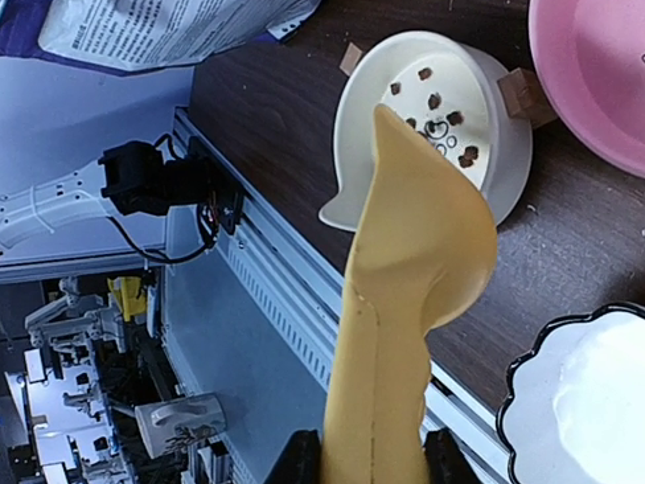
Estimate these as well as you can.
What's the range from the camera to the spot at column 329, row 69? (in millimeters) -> 375 mm.
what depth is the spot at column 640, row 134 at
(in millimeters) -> 155 mm.
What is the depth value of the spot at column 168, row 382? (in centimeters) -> 386.0 cm.
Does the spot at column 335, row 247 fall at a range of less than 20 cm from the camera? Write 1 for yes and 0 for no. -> 0
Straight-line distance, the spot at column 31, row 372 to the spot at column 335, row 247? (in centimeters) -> 435.9 cm.
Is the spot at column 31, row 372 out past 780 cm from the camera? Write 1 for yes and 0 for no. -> 0
